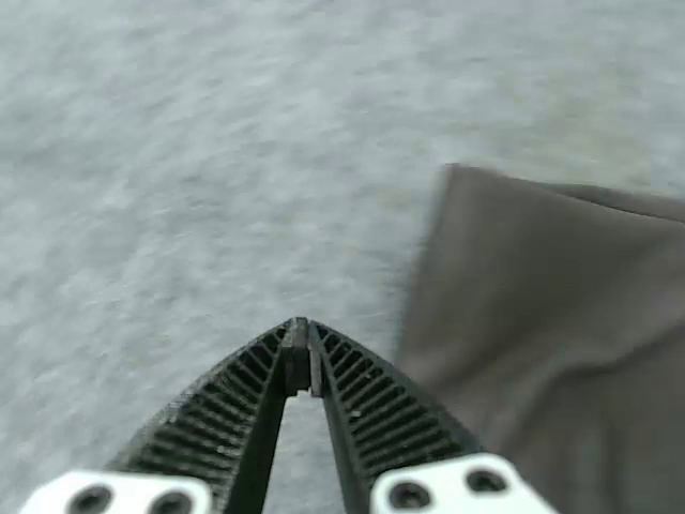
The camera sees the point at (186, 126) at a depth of 0.189 meters.
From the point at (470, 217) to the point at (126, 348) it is 0.143 meters.
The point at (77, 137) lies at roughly 0.185 meters from the camera.
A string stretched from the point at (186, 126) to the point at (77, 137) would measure 0.040 meters.
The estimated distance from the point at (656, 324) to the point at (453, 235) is 0.095 meters.
